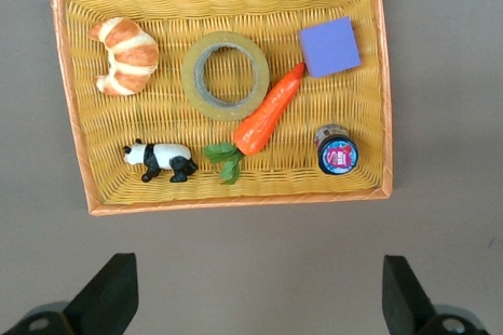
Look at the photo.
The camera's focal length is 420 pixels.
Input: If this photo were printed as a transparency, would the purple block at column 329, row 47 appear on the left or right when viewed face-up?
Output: Right
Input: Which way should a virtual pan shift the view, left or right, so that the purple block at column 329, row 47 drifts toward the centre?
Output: Right
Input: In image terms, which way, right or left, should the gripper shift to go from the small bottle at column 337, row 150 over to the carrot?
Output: Left
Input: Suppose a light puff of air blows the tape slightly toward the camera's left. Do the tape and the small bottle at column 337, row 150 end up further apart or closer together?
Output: Further apart
